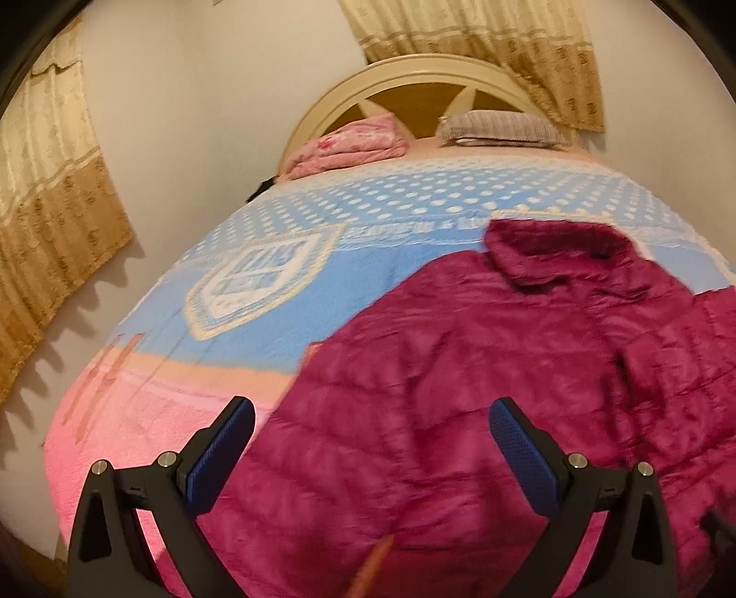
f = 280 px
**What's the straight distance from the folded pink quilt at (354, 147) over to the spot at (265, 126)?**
about 859 mm

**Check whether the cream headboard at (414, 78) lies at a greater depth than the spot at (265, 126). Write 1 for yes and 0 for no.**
0

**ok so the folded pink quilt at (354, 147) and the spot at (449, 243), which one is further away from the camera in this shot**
the folded pink quilt at (354, 147)

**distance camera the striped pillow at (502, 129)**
about 961 mm

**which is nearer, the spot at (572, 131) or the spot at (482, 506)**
the spot at (482, 506)

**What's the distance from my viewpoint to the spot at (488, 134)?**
about 990 mm

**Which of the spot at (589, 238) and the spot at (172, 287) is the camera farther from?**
the spot at (172, 287)

